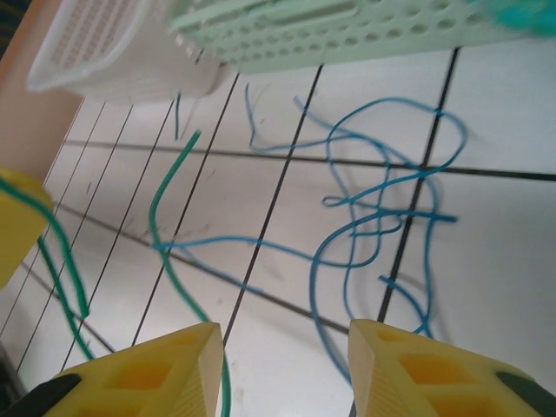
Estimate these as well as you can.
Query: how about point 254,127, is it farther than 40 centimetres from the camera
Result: No
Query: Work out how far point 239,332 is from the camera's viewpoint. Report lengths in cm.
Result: 23.3 centimetres
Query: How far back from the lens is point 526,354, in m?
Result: 0.141 metres
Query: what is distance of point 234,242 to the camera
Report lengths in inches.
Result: 10.4 inches
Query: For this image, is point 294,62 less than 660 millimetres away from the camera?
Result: Yes
